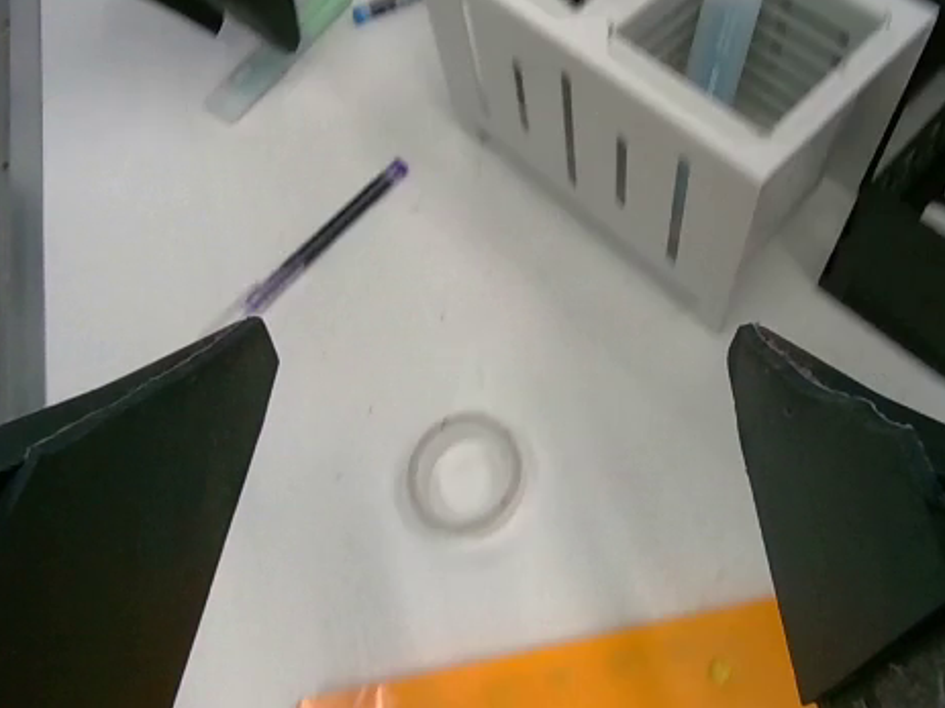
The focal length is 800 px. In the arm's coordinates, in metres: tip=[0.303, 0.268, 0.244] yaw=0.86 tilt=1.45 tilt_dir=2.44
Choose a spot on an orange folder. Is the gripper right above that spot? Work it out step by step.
Orange folder: at (707, 672)
Going straight down, the gripper lands at: (549, 573)
Offset right in the image ≈ 0.060 m
Offset up in the image ≈ -0.038 m
Image right, in the arm's axes = (cos(yaw), sin(yaw)) = (cos(0.86), sin(0.86)) = (0.652, 0.758)
Image up, in the arm's axes = (-sin(yaw), cos(yaw)) = (-0.758, 0.652)
Move = offset right · image right + offset up · image up = 0.060 · (0.652, 0.758) + (-0.038) · (-0.758, 0.652) = (0.068, 0.021) m
Target = tip + move = (0.303, 0.268) + (0.068, 0.021) = (0.371, 0.289) m
Distance to move = √(0.068² + 0.021²) = 0.071 m
Lined up (within 0.02 m)? 0.071 ≥ 0.02, so no
